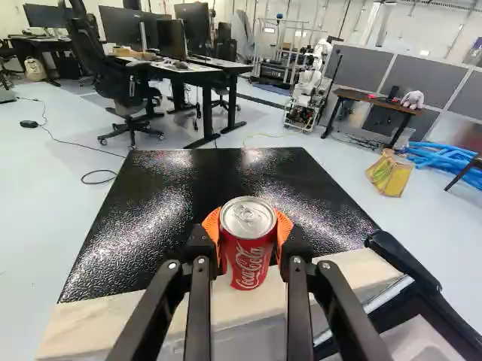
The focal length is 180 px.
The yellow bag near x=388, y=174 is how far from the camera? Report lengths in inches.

68.4 inches

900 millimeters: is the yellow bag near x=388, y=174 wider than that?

no

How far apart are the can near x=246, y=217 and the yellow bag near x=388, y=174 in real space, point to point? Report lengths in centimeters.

209.4 centimeters

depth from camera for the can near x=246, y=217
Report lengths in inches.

6.8 inches

